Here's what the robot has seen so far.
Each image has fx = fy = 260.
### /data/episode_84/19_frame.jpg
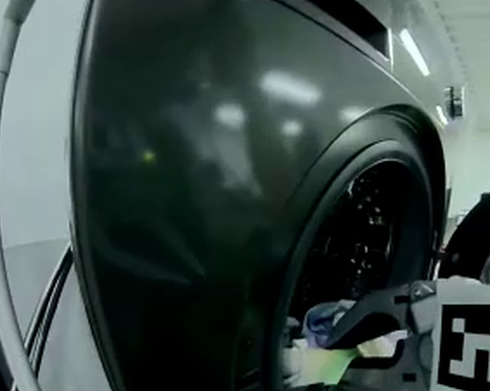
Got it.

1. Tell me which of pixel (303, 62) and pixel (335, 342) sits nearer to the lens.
Pixel (303, 62)
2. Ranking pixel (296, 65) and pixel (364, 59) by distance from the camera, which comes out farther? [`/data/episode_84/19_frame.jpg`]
Pixel (364, 59)
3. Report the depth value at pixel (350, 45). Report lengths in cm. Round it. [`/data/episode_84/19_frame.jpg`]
Around 18 centimetres
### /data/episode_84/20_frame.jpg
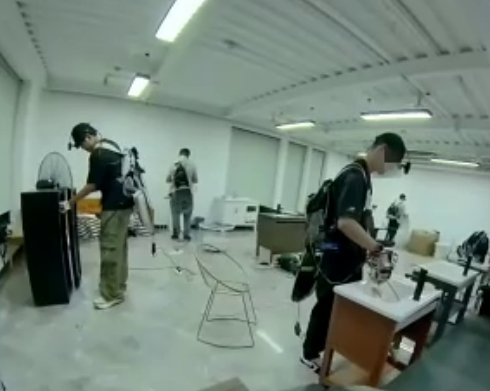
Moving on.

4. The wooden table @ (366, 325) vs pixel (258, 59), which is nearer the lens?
The wooden table @ (366, 325)
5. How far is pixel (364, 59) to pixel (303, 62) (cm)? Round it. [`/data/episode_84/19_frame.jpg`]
Around 7 centimetres
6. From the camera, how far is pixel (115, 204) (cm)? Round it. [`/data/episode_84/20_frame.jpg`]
Around 251 centimetres
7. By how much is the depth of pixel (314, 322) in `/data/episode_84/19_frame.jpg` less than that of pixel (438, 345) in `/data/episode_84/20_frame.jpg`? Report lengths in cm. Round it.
96 centimetres
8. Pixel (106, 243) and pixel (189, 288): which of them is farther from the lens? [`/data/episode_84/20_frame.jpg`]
Pixel (189, 288)
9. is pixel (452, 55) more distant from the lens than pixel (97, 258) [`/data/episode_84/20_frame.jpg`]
No
